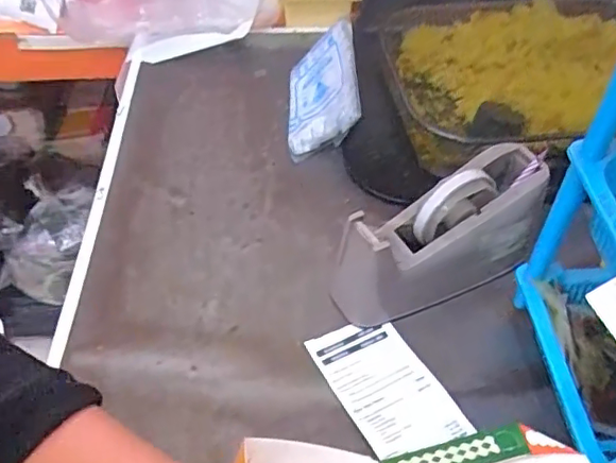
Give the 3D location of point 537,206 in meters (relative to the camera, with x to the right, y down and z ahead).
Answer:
(0.204, -0.022, 0.530)

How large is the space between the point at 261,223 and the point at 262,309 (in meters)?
0.11

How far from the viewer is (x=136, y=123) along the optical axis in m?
0.73

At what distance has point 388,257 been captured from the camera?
0.48 metres

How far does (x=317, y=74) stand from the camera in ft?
2.40

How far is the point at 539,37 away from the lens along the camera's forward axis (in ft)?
2.49

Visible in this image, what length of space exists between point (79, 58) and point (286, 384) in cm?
64.2

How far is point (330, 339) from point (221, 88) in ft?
1.30

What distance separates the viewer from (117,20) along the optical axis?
2.669 ft

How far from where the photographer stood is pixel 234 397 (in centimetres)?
48.6

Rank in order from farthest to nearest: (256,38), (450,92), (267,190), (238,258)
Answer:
(256,38)
(450,92)
(267,190)
(238,258)

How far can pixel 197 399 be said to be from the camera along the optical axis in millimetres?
487

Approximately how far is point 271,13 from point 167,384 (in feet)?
1.92

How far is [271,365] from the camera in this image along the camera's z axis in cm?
50.6

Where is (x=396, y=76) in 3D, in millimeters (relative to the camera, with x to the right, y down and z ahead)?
(114, -199, 768)

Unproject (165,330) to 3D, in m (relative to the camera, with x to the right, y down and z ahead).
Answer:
(-0.127, 0.089, 0.533)

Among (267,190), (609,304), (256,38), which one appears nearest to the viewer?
(609,304)

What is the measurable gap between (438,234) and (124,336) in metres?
0.29

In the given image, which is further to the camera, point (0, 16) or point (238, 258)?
point (0, 16)

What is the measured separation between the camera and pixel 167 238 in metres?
0.60

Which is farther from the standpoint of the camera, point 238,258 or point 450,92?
point 450,92

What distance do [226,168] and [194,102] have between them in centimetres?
13.7

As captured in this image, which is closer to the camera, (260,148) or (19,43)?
(260,148)
